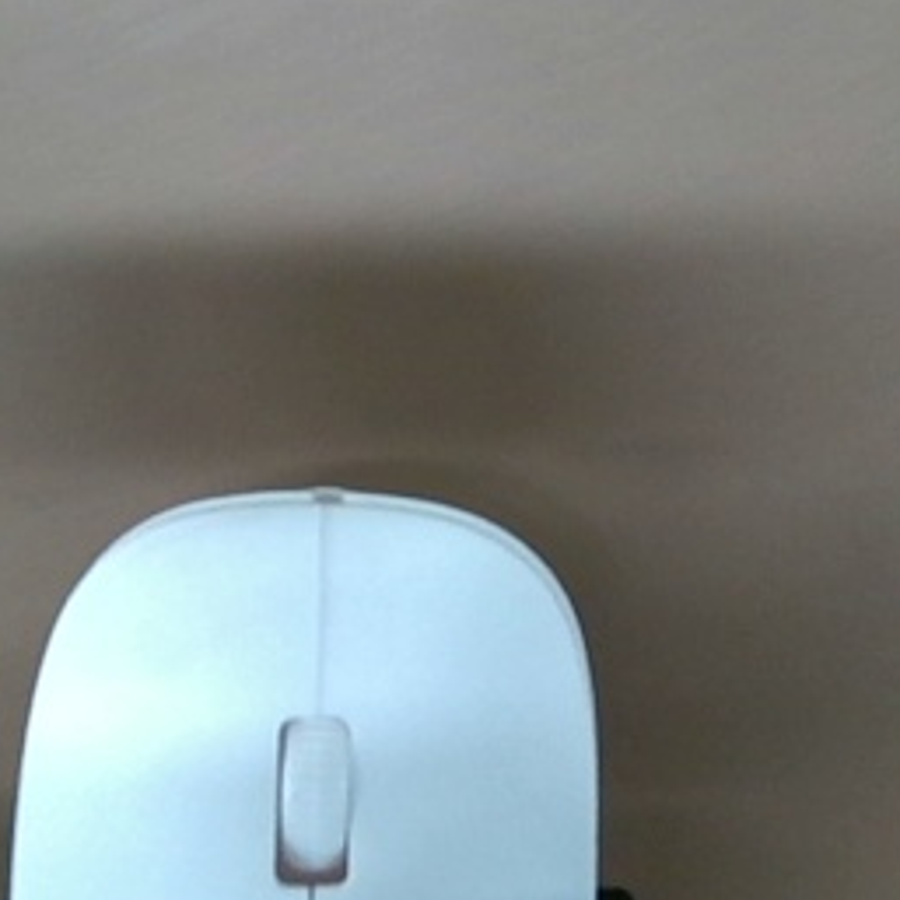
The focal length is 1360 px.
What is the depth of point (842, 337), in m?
0.17
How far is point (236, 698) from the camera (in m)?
0.13
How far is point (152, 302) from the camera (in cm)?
16.1
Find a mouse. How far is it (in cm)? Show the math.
Position in the image: (306, 849)
Edges: (12, 878), (593, 878)
Apparent size = 593 - 12 = 581 px
Physical size ≈ 5.6 cm
Depth = focal length × physical size / apparent size = 1360 × 5.6 / 581 = 13.1 cm
